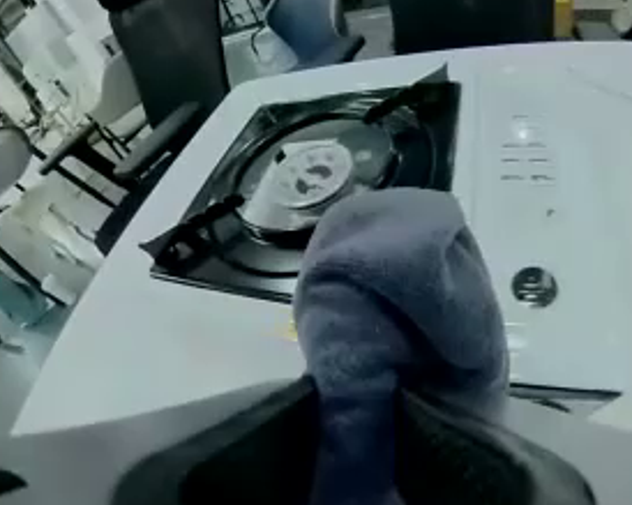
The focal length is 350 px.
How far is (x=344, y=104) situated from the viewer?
286 millimetres

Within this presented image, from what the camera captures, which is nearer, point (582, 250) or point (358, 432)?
point (358, 432)

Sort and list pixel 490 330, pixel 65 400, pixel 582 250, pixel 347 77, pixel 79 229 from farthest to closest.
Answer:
pixel 79 229
pixel 347 77
pixel 65 400
pixel 582 250
pixel 490 330

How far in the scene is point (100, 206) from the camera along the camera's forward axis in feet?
7.539

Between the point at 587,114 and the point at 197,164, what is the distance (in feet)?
1.688

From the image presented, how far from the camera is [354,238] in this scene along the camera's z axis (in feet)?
0.322

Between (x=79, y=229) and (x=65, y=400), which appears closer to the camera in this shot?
(x=65, y=400)

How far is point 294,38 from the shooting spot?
127.4 centimetres

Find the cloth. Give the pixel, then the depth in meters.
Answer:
(386, 319), 0.095 meters

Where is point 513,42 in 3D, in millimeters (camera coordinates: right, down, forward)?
(499, -536, 709)

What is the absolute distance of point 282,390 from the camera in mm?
94

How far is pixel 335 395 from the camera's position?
0.317 feet

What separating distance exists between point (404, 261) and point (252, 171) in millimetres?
220

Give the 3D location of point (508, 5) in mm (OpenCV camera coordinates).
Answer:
(464, -605, 650)

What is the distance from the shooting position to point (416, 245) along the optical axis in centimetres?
9.1

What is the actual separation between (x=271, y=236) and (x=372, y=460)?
161mm

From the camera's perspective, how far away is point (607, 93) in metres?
0.288

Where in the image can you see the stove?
[328, 174]

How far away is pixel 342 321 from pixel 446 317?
0.029 metres
